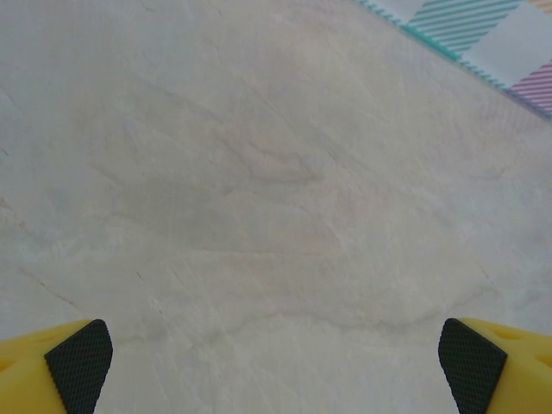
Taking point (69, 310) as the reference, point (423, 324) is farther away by 8.0 cm.
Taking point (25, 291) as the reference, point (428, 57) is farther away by 20.7 cm.
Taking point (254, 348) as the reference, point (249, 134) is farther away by 5.4 cm.
